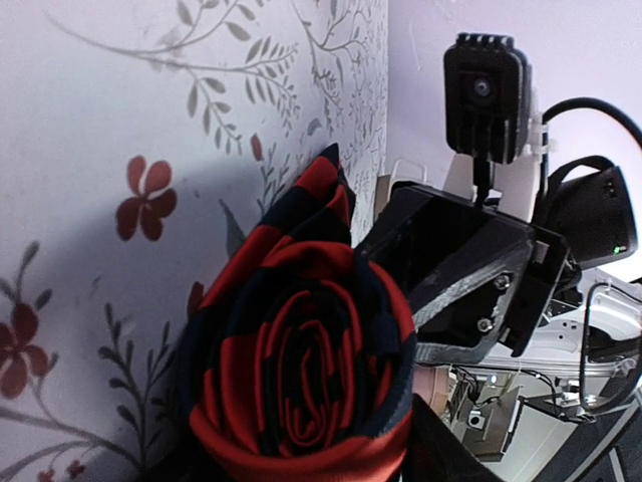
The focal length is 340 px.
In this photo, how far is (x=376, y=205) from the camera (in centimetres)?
45.0

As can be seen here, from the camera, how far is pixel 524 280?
14.1cm

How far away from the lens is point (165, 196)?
0.206 ft

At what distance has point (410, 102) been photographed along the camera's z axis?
573 mm

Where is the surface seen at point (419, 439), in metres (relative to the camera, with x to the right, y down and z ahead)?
(0.024, 0.049, 0.071)

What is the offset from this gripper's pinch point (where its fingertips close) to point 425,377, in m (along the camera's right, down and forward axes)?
(0.264, 0.295, 0.675)

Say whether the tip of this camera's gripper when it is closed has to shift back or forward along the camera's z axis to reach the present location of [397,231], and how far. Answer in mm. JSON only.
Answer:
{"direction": "forward", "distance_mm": 44}

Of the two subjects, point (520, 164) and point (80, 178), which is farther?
point (520, 164)

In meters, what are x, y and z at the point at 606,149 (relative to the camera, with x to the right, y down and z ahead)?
(0.546, -0.166, 0.476)

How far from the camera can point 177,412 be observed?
70mm

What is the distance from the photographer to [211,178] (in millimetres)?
79

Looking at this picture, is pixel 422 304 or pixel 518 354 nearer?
pixel 422 304

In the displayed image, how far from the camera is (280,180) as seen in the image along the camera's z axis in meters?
0.122

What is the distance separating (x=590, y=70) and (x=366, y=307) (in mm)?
680

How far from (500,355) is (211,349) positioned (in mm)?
845

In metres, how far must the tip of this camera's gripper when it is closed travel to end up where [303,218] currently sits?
0.068

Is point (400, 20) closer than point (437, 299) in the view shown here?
No

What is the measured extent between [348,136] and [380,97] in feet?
0.747

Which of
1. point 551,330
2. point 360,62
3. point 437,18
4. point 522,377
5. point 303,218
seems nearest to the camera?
point 303,218

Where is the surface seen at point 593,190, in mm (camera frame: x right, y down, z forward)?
(166, -28, 159)

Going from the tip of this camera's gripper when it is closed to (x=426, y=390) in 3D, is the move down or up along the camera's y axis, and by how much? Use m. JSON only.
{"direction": "down", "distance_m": 0.320}

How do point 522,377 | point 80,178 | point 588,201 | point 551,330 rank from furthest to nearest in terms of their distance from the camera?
point 522,377, point 551,330, point 588,201, point 80,178

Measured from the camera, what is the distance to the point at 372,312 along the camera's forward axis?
83 mm

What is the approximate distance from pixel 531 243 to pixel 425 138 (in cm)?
52.3

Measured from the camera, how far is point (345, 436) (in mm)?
64

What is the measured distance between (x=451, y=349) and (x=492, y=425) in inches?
33.94
